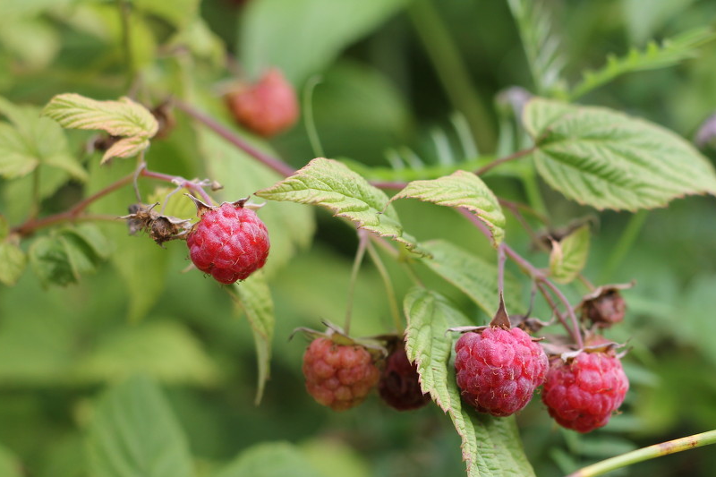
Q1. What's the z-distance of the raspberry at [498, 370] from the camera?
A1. 17.1 cm.

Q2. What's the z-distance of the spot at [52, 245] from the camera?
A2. 19.7 cm.

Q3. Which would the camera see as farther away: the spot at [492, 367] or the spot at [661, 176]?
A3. The spot at [661, 176].

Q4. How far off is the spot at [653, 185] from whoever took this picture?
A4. 20.3 cm.

